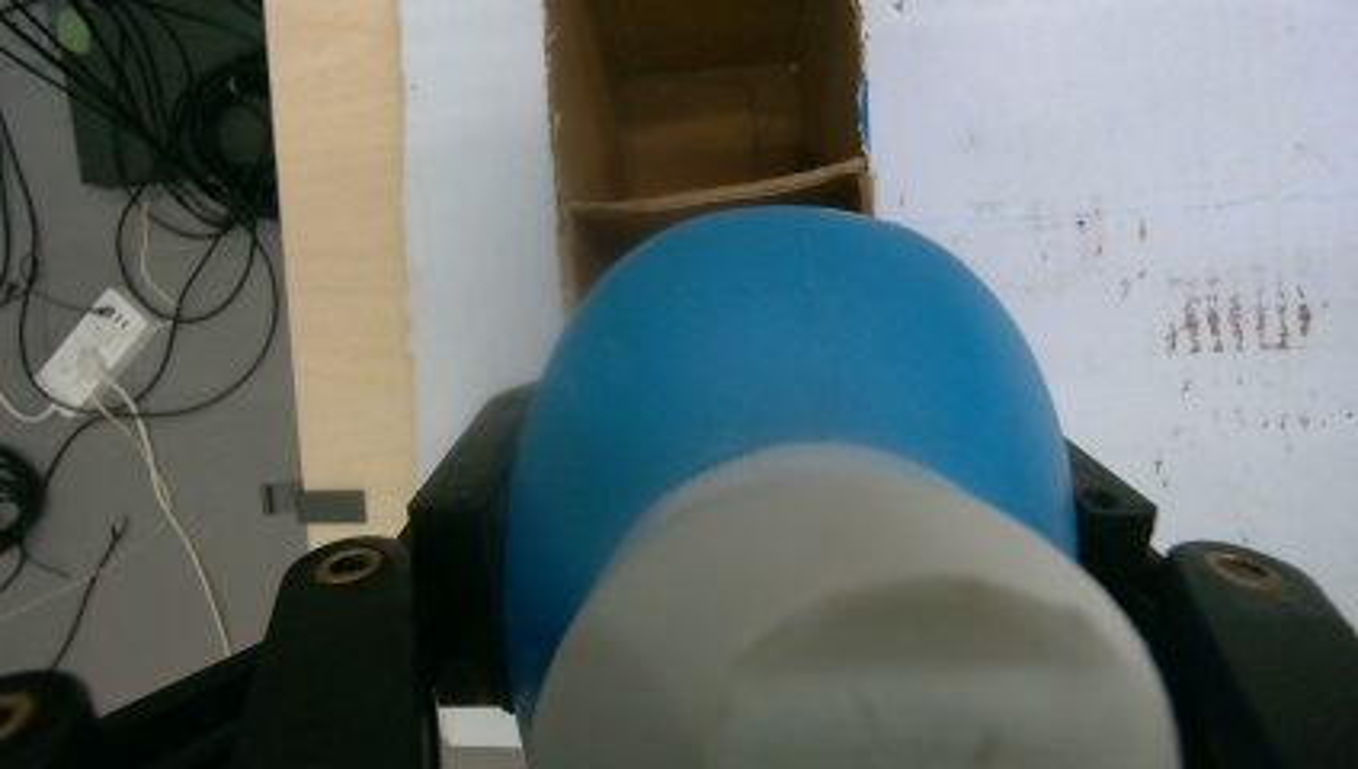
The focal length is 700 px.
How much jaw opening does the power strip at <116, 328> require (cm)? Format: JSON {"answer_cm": 10}
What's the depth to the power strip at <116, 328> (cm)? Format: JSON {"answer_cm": 113}
